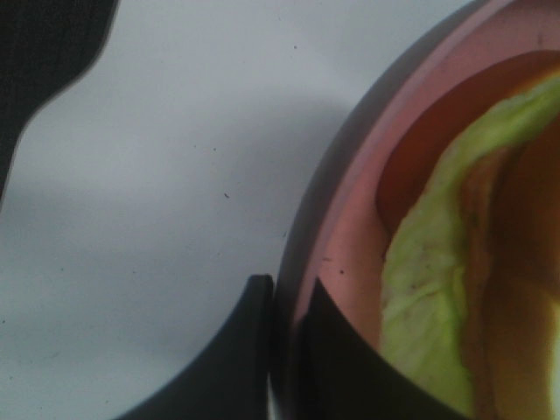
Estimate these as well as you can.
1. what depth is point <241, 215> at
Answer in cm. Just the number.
27.3
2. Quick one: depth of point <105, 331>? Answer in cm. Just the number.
25.2
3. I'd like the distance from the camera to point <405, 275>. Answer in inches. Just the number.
4.7
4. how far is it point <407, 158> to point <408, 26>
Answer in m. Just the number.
0.210
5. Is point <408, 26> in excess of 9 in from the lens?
yes
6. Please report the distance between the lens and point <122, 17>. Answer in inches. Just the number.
8.5
